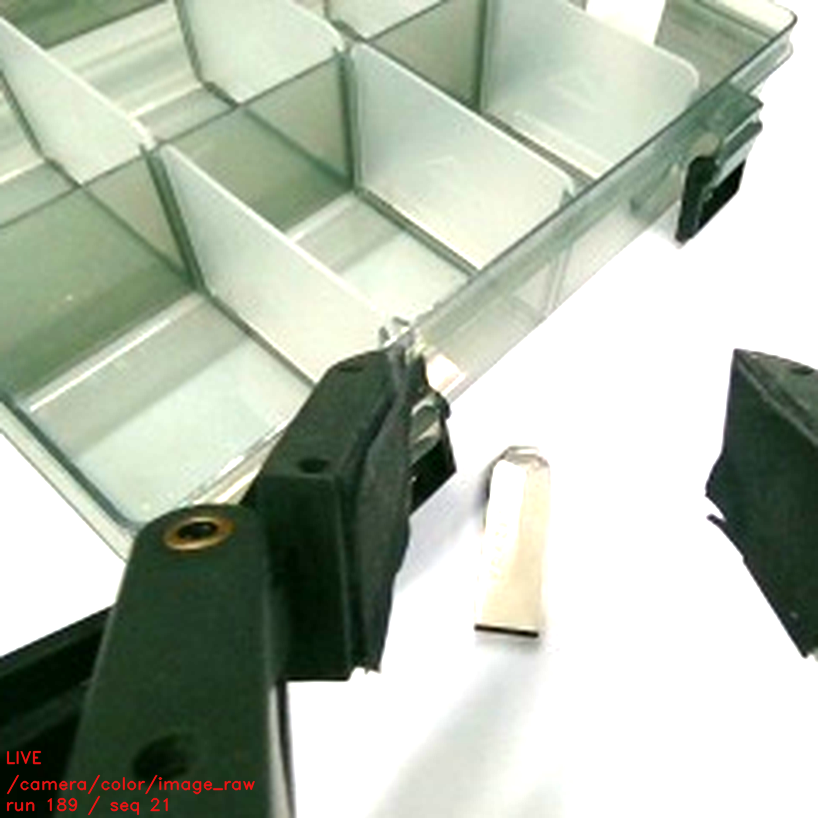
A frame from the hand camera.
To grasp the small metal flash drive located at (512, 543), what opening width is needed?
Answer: 0.013 m or so.
